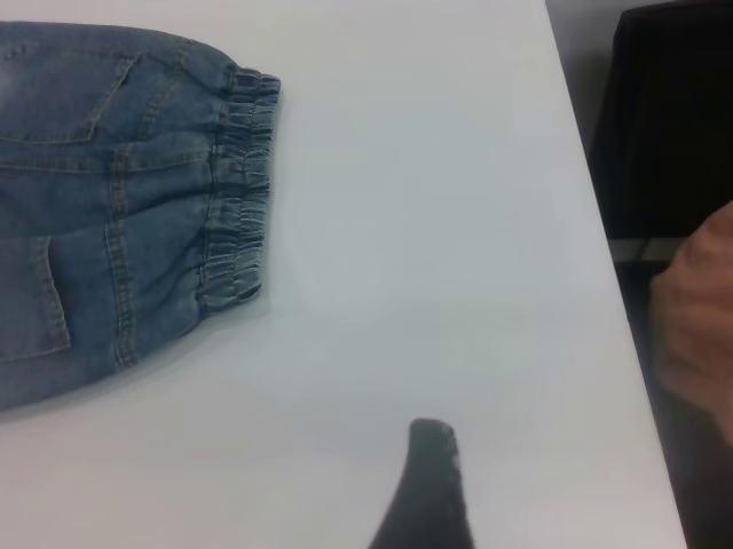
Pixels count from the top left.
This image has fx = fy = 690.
pixel (446, 32) range from camera	61.5 centimeters.
pixel (149, 188) camera depth	50.6 centimeters.
depth reading for pixel (55, 236)	46.6 centimeters.
range to pixel (199, 496)	39.8 centimeters.
real distance pixel (597, 260) to pixel (199, 496)	30.2 centimeters.
depth to pixel (597, 260)	48.3 centimeters.
pixel (663, 121) observed depth	80.9 centimeters.
